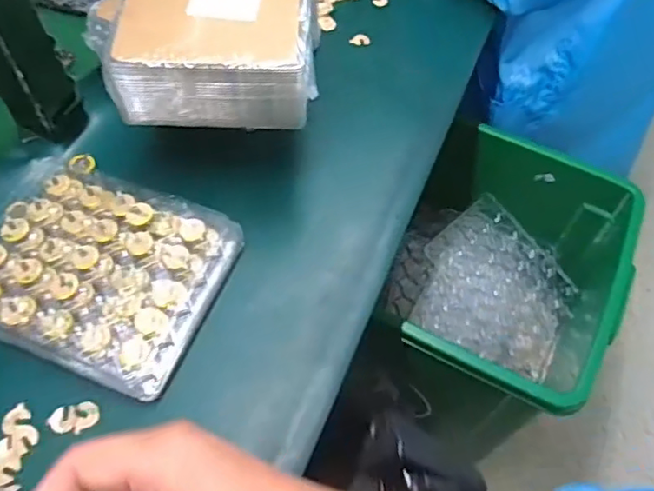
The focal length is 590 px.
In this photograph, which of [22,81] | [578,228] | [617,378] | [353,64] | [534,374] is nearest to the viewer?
[22,81]

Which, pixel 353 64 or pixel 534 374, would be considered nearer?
pixel 353 64

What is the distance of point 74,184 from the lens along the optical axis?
48.6cm

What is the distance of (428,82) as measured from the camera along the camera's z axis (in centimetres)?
58.6

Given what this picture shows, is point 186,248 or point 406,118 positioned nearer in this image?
point 186,248

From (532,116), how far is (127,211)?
0.576m

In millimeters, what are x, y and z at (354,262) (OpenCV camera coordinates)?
(23, 13, 486)

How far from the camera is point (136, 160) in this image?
1.788 ft

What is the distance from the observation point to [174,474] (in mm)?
255

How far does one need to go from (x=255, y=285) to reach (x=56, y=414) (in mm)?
167

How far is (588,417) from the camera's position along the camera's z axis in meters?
1.149

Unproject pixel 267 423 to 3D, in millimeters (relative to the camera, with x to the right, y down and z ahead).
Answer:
(-40, 120, 417)

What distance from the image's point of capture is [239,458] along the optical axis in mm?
266

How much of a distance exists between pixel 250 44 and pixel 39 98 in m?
0.201

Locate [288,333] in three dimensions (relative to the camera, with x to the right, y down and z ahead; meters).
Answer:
(-0.029, 0.064, 0.452)

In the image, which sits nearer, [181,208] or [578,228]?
[181,208]

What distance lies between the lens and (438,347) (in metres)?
0.597

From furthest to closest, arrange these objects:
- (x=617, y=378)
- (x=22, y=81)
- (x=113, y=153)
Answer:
1. (x=617, y=378)
2. (x=113, y=153)
3. (x=22, y=81)

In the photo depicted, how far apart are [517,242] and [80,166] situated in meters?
0.546

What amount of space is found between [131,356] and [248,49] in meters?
0.226

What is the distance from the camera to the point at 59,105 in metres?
0.501

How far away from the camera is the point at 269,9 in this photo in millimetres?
425

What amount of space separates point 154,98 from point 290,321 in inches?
7.70
